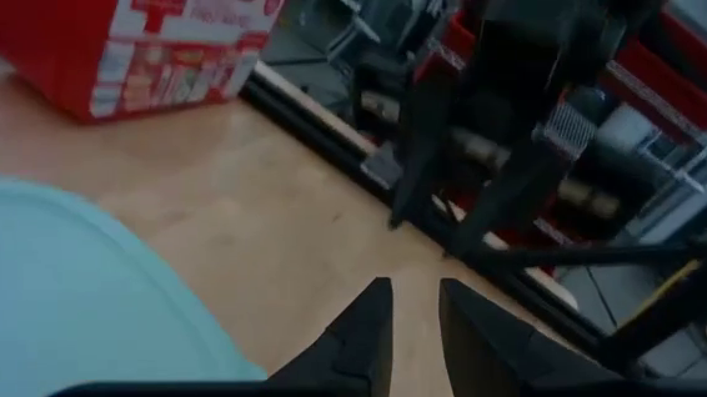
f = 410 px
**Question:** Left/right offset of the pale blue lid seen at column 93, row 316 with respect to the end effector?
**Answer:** Left by 4.5 inches.

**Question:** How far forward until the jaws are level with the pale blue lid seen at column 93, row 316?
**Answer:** 1.1 inches.

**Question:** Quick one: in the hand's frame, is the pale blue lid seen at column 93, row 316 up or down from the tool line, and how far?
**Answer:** Down by 0.9 inches.

